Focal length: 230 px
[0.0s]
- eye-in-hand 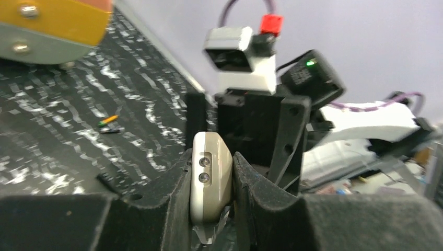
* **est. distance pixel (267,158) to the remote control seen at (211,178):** 5.4in.
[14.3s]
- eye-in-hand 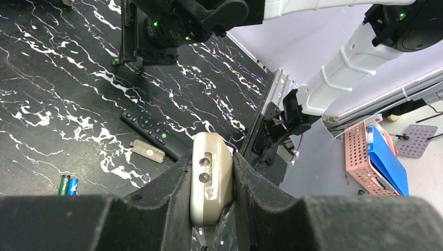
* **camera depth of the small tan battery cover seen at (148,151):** 15.5in.
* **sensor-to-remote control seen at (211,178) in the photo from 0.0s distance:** 4.4in.
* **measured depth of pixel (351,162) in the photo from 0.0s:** 18.8in.
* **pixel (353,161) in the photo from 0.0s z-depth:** 18.8in.
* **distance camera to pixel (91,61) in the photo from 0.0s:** 21.2in.
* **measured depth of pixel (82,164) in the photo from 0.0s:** 15.8in.
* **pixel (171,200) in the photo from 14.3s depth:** 2.9in.
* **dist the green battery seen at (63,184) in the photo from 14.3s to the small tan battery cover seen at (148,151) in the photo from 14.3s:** 5.2in.
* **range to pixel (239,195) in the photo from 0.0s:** 3.7in.
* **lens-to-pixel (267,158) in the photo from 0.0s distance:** 9.4in.
